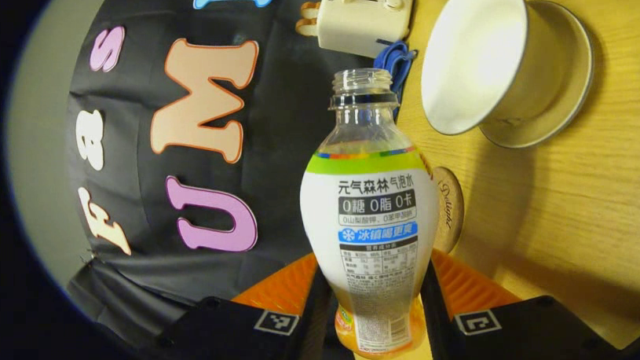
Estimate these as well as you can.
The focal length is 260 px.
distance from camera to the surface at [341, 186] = 77 millimetres.
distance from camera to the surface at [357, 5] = 286 millimetres.
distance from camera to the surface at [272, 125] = 609 millimetres.
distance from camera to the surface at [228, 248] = 704 millimetres.
